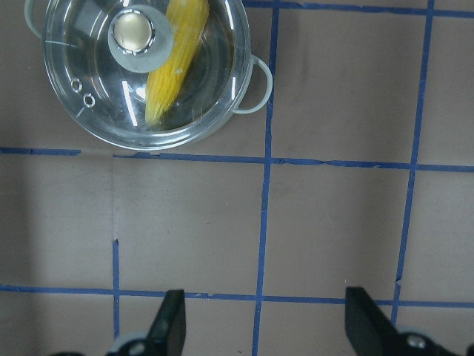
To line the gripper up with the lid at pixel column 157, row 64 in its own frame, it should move 3.9 inches to the left and 6.3 inches up.
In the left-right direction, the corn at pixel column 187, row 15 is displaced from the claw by 3.1 inches to the left.
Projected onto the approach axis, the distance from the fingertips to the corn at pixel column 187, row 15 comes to 11.6 inches.
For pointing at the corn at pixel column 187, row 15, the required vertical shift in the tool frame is up.
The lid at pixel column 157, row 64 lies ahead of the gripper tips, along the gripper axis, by 8.7 inches.
